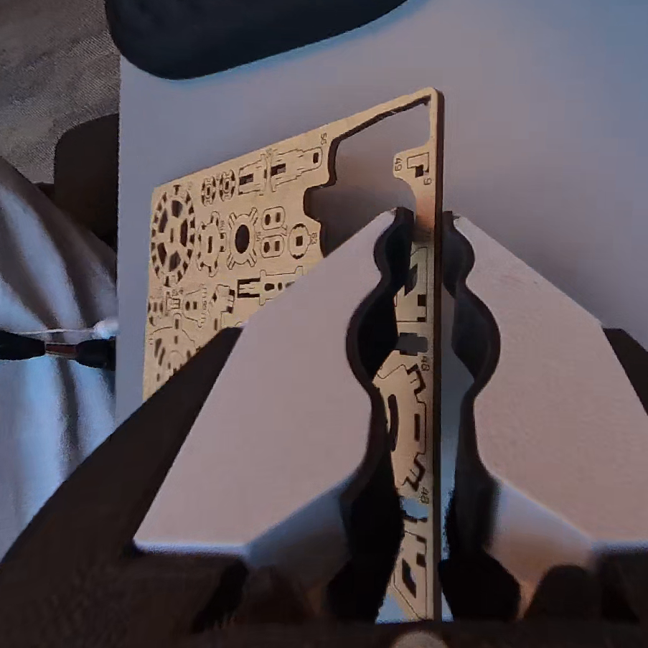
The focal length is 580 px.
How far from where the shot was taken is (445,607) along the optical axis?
0.176m

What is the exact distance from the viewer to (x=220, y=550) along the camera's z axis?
0.070 meters

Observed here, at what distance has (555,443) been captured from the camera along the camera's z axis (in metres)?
0.073

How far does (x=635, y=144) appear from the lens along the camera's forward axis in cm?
15.4

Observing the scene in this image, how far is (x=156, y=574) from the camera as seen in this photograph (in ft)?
0.226

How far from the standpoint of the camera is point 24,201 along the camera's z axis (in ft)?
1.134

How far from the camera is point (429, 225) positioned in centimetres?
14.1

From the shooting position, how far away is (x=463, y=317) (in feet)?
0.327
